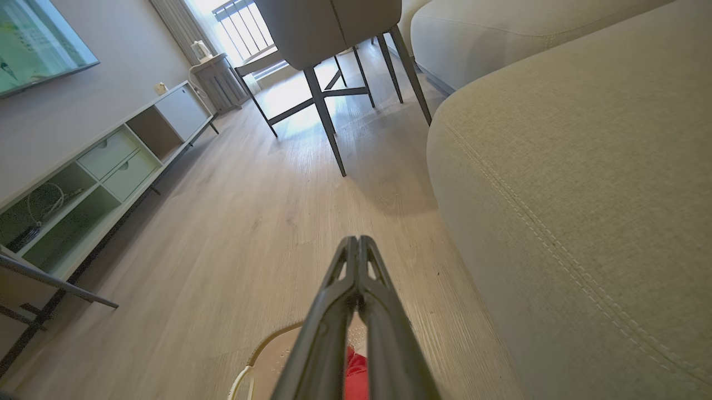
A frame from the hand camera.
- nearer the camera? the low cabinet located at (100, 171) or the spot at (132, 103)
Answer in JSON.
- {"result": "low cabinet located at (100, 171)"}
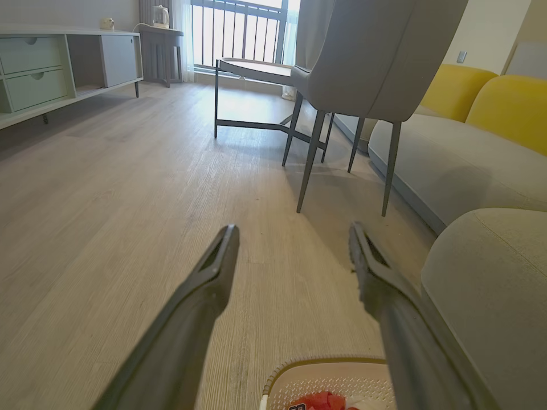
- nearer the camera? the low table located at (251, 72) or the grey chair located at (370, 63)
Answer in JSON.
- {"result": "grey chair"}
